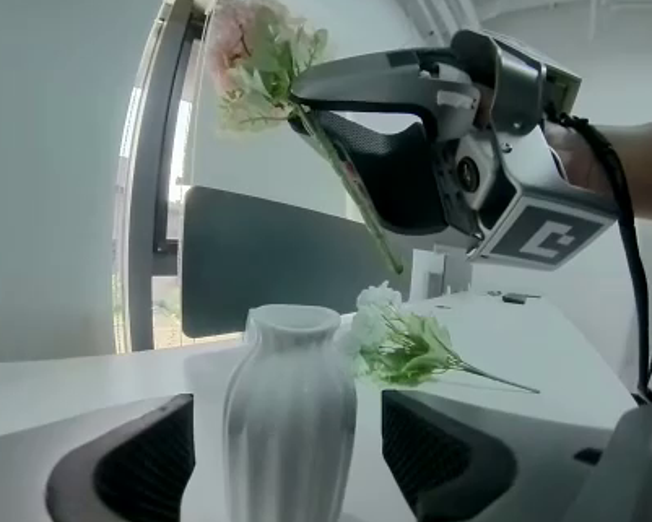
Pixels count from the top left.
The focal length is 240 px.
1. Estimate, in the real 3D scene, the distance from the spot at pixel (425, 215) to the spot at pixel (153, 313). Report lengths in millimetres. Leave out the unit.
631
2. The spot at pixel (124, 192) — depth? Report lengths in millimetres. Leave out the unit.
454
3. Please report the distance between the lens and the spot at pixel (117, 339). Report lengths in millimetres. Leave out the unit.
369
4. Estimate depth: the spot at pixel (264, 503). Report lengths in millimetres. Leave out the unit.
69
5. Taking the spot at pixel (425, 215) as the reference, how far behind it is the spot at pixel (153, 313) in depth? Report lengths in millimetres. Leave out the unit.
370
